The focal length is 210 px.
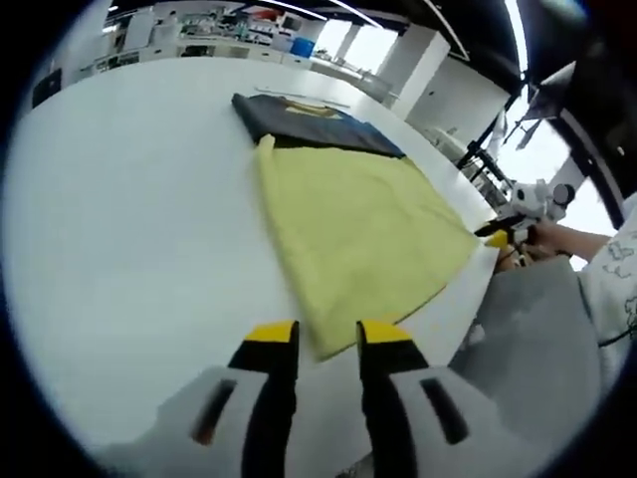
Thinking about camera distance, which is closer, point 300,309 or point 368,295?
point 300,309

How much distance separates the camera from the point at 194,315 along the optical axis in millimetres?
103

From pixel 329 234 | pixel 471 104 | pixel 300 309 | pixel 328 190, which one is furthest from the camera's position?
pixel 471 104

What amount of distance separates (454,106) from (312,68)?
3.518m

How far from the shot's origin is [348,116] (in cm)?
46.6

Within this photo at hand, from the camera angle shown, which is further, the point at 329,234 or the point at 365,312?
the point at 329,234

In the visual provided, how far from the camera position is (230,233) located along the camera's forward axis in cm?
14.9

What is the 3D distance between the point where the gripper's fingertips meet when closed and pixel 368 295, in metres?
0.055

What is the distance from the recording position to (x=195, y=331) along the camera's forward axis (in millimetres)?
97

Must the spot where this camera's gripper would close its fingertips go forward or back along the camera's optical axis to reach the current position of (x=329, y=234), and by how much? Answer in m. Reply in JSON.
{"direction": "forward", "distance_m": 0.064}

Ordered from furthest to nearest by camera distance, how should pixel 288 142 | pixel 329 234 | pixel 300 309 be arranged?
pixel 288 142 > pixel 329 234 > pixel 300 309

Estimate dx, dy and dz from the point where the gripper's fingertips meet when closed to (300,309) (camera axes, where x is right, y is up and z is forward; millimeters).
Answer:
(-15, -1, 12)

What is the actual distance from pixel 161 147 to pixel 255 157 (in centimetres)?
11.9

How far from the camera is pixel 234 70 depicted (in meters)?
0.478

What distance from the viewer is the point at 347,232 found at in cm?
20.0

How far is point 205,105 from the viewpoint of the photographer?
26.2cm

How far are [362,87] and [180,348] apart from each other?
3195 millimetres

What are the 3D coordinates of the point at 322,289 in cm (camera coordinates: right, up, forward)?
(-0.3, -4.1, 15.2)

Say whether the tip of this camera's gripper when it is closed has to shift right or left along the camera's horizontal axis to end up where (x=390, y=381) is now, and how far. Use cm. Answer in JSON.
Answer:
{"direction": "right", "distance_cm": 2.5}

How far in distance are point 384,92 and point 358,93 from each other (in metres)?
2.016

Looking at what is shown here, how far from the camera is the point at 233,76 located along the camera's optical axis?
42.1cm

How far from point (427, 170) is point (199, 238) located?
0.499 metres

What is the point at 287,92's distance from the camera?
44.2cm

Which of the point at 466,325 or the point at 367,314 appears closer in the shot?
the point at 367,314

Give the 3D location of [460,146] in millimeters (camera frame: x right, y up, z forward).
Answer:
(1495, 967, 1849)

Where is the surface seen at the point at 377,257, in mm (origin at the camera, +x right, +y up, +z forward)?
(49, -23, 195)

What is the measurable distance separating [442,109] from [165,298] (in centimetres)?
550.8
